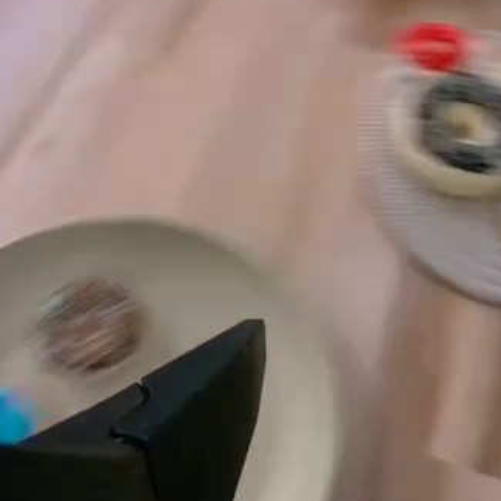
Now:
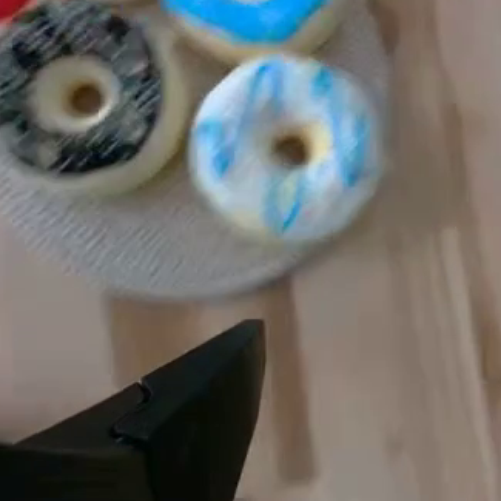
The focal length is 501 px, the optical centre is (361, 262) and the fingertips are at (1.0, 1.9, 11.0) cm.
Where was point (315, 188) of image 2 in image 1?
out of view
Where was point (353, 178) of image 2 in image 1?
out of view
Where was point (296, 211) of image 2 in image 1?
out of view
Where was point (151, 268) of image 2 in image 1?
[443, 251]
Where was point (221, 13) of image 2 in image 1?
out of view
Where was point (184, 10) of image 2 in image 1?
out of view
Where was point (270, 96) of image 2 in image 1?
out of view
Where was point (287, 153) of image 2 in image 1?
out of view
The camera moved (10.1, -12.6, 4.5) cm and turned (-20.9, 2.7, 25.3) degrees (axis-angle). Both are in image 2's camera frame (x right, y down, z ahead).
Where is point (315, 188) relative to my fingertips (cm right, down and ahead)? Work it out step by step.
In image 1: out of view, so can't triangulate
Estimated depth ≈ 20.6 cm
Right of the camera = (x - centre x) × depth / focal length = (315 - 361) × 20.6 / 501 = -1.9 cm
Down from the camera = (y - centre y) × depth / focal length = (188 - 262) × 20.6 / 501 = -3.0 cm
Offset = (right, down, depth) - fingertips = (-1.9, -3.0, 20.6) - (1.0, 1.9, 11.0) = (-2.9, -4.9, 9.6) cm
Is that point where the fingertips would close? no
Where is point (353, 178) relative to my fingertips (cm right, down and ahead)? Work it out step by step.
In image 1: out of view, so can't triangulate
Estimated depth ≈ 20.8 cm
Right of the camera = (x - centre x) × depth / focal length = (353 - 361) × 20.8 / 501 = -0.3 cm
Down from the camera = (y - centre y) × depth / focal length = (178 - 262) × 20.8 / 501 = -3.5 cm
Offset = (right, down, depth) - fingertips = (-0.3, -3.5, 20.8) - (1.0, 1.9, 11.0) = (-1.3, -5.4, 9.8) cm
Is that point where the fingertips would close? no
